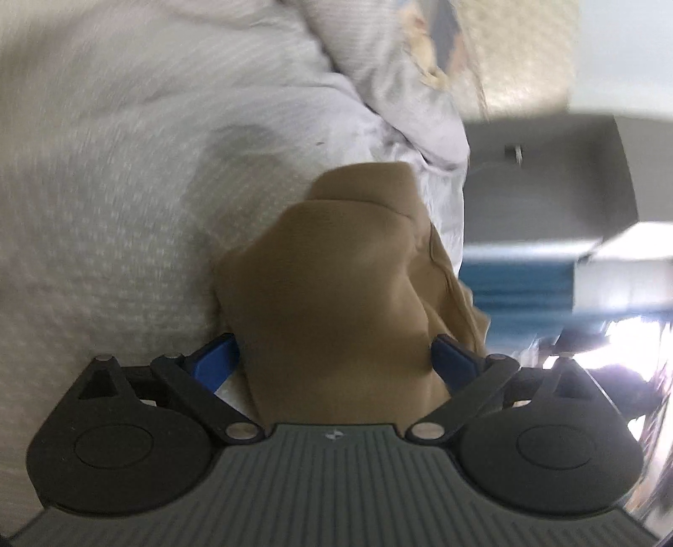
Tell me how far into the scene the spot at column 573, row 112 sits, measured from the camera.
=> 92.8 cm.
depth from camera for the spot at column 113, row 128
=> 9.2 cm.
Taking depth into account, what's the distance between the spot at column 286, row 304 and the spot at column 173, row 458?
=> 7.8 cm.
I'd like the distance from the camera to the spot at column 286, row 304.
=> 12.1 cm.
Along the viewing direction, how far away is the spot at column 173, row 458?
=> 4.8 cm.
